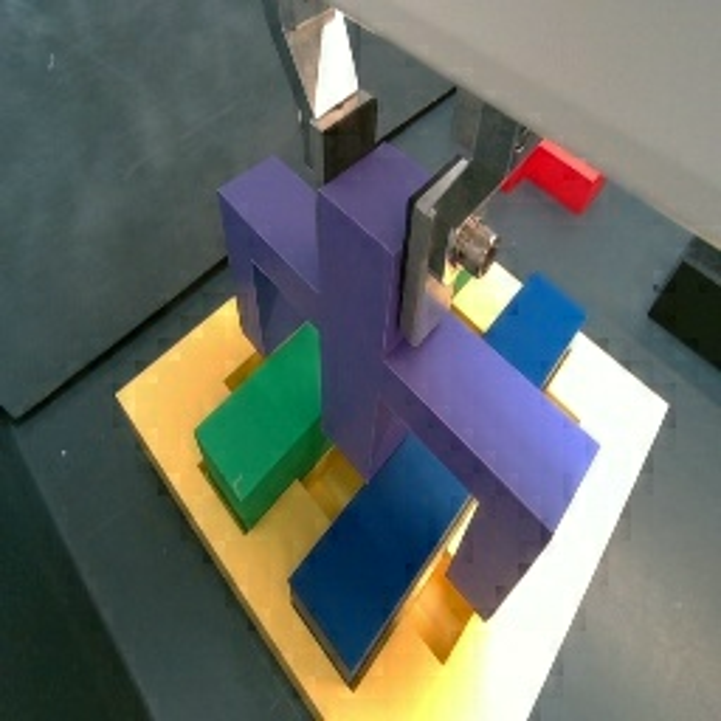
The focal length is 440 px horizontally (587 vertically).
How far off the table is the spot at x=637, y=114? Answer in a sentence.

It's 234 millimetres up.

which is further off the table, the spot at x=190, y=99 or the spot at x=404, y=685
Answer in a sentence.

It's the spot at x=190, y=99.

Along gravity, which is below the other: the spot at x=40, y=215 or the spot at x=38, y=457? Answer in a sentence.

The spot at x=38, y=457 is lower.

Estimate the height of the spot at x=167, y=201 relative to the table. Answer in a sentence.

Its height is 45 millimetres.

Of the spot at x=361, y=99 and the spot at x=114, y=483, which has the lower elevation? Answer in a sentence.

The spot at x=114, y=483 is lower.

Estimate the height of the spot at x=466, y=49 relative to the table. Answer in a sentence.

Its height is 230 millimetres.

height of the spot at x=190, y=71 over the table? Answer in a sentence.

It's 88 millimetres up.

